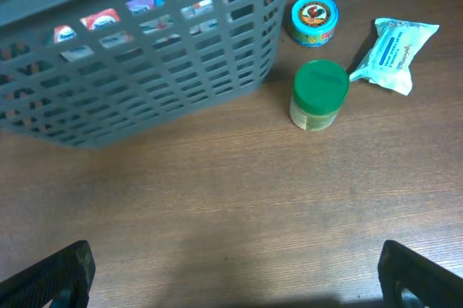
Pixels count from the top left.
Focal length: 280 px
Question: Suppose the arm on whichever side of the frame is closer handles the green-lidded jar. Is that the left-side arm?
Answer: no

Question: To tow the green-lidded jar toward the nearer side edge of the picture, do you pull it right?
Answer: yes

